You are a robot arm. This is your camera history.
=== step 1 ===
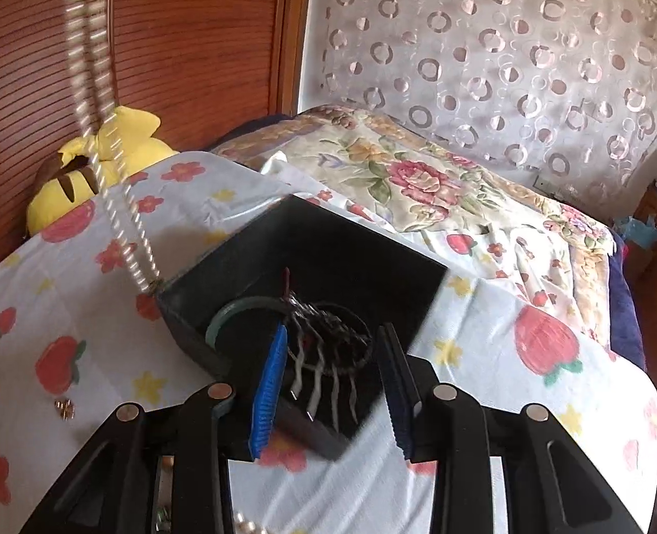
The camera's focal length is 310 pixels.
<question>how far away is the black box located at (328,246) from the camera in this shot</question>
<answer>The camera is 22.6 cm from the black box located at (328,246).</answer>
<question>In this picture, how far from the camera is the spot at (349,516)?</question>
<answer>It's roughly 12.9 cm from the lens.</answer>
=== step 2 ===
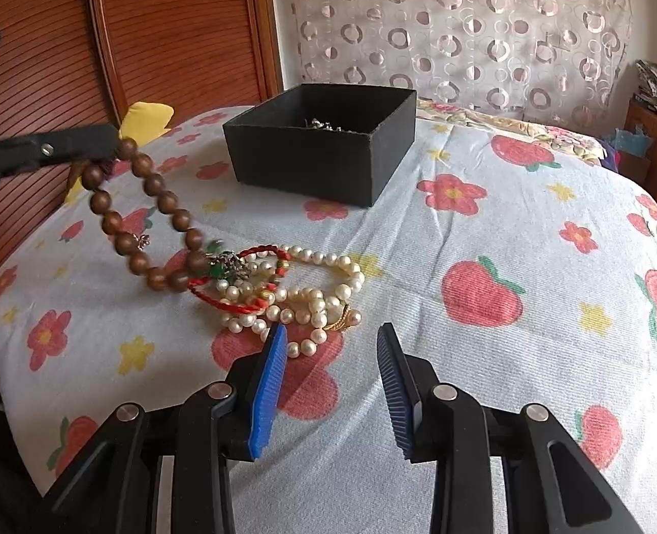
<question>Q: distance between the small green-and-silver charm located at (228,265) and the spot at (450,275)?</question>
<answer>About 12.4 cm, straight-line.</answer>
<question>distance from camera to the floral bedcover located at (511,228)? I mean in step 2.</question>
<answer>Close to 19.2 cm.</answer>
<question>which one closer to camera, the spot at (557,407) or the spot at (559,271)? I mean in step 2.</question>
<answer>The spot at (557,407) is closest.</answer>
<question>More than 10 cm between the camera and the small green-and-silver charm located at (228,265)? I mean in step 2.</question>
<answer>Yes.</answer>
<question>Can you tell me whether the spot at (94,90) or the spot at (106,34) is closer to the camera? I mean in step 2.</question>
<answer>Pretty sure it's the spot at (106,34).</answer>
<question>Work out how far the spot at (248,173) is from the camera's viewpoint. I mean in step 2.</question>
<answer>Looks like 25.0 cm.</answer>
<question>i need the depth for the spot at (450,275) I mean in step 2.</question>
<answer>It's 16.8 cm away.</answer>
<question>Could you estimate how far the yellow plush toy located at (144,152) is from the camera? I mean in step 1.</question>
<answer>About 55.8 cm.</answer>
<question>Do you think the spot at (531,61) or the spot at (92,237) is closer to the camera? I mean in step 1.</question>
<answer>The spot at (92,237) is closer.</answer>
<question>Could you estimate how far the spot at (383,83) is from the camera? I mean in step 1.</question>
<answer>Approximately 173.9 cm.</answer>
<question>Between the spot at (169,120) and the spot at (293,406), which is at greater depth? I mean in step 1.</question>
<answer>That would be the spot at (169,120).</answer>
